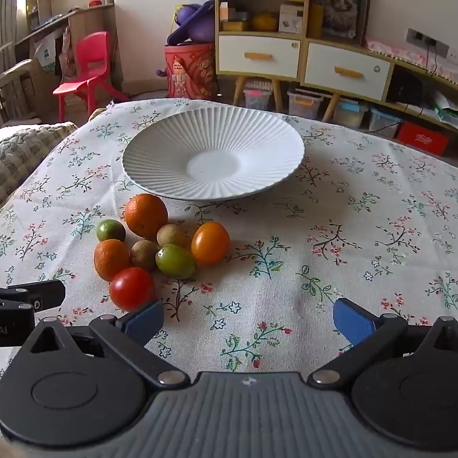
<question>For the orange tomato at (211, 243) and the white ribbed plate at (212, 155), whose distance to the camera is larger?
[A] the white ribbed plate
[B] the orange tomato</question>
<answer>A</answer>
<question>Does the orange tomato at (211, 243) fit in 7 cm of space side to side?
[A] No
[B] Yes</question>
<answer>B</answer>
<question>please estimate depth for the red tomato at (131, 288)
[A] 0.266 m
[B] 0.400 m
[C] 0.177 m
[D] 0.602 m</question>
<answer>C</answer>
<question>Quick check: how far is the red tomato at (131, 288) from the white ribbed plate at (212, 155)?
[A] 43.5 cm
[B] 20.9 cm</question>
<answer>B</answer>
